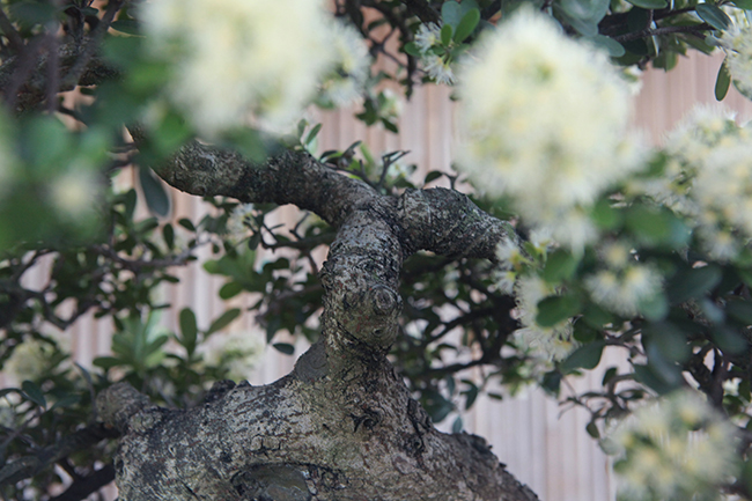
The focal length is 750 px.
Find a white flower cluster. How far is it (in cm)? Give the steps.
Location: (545, 125)
Opposite edges: (513, 16), (582, 245)
Size in the image = √((582 - 513)² + (245 - 16)²) = 239 px
Actual size ≈ 6.0 cm
Distance = focal length · actual size / size in the image = 750 · 6.0 / 239 = 18.8 cm
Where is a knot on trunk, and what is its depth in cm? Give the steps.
Location: (371, 315)
Opposite edges: (363, 289), (384, 348)
Size in the image = √((384 - 363)² + (348 - 289)²) = 63 px
Actual size ≈ 2.3 cm
Distance = focal length · actual size / size in the image = 750 · 2.3 / 63 = 27.4 cm
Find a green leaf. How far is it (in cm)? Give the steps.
Location: (656, 226)
Opposite edges: (627, 215), (688, 238)
Size in the image = √((688 - 627)² + (238 - 215)²) = 65 px
Actual size ≈ 1.8 cm
Distance = focal length · actual size / size in the image = 750 · 1.8 / 65 = 20.8 cm
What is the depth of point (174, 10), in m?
0.174
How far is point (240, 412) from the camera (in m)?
0.324
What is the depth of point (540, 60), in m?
0.189
